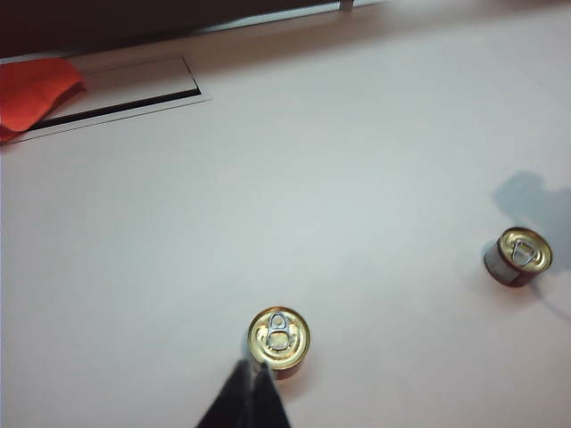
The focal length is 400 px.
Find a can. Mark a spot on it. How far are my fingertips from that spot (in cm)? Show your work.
Where the fingertips would meet: pixel (253, 377), depth ~ 9.5 cm
Can: pixel (520, 254), depth ~ 42.5 cm
Ahead = object depth - fingertip depth = 42.5 - 9.5 = 33.0 cm
Right of the fingertips ~ 24.7 cm
Down from the fingertips ~ 0.3 cm
Straight-line distance = sqrt(ahead**2 + right**2 + down**2) = sqrt(33.0**2 + 24.7**2 + 0.3**2) = 41.2 cm
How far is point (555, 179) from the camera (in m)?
0.543
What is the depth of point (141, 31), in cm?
61.3
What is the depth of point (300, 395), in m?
0.361
